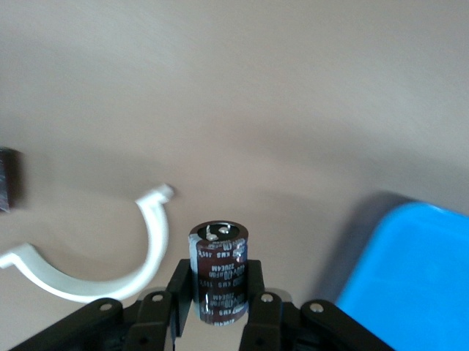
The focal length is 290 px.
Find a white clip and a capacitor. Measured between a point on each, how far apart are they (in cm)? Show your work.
White clip: at (156, 240), depth ~ 28.7 cm
Capacitor: at (219, 272), depth ~ 13.7 cm
Difference across the image ~ 7.5 cm
Depth difference = 28.7 - 13.7 = 15.0 cm
Total distance = sqrt(difference across the image**2 + depth difference**2) = sqrt(7.5**2 + 15.0**2) = 16.8 cm
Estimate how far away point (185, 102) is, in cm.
26.6
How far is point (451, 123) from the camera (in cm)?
27.1
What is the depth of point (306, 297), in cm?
33.2
